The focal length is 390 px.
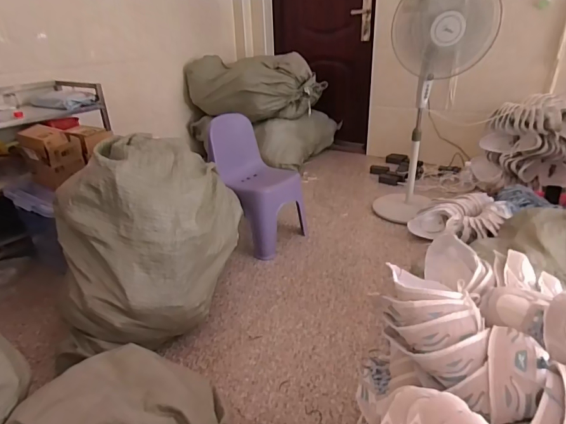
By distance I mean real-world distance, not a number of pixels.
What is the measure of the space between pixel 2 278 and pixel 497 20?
8.445 ft

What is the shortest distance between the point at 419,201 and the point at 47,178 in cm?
159.6

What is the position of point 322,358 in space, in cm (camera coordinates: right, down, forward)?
(12.2, 45.0, 119.9)

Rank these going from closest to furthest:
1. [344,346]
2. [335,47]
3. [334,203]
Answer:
[344,346] → [334,203] → [335,47]

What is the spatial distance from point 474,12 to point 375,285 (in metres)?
1.662

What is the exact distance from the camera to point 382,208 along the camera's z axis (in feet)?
6.582

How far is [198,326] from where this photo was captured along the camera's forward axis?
1307 millimetres

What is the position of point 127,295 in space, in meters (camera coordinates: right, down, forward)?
(-0.427, 0.229, 1.074)

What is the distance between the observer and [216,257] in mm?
1324

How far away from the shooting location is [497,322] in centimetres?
70.9

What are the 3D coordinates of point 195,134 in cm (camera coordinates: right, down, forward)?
(-55.5, -49.0, 249.3)

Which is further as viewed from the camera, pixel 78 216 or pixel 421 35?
pixel 421 35

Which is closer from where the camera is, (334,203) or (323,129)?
(334,203)

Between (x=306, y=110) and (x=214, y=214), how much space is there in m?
1.329

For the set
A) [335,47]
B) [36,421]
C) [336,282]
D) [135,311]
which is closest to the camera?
[36,421]

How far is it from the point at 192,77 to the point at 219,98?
199 mm

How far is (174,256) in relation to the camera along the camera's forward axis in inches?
44.72

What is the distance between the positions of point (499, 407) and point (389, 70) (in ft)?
7.555

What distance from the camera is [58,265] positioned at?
152.2 centimetres

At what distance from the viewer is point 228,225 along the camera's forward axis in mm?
1427

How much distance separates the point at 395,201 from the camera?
1995mm

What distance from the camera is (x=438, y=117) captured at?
2.440 metres

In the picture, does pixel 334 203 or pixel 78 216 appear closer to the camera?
pixel 78 216
